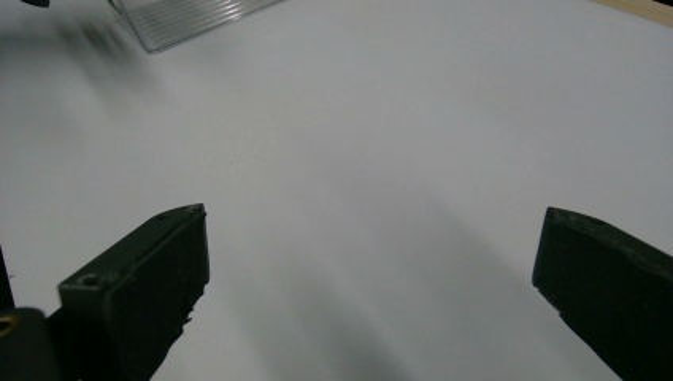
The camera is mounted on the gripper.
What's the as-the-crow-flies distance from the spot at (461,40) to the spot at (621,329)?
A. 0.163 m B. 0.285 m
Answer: B. 0.285 m
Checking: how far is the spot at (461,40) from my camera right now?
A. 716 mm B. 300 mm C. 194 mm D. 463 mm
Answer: B. 300 mm
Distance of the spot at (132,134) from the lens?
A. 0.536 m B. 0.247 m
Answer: B. 0.247 m
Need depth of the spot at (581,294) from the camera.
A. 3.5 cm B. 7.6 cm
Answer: B. 7.6 cm
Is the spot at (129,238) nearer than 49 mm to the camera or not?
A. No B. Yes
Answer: A. No
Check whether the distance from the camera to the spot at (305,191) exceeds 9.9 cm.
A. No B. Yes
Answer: B. Yes
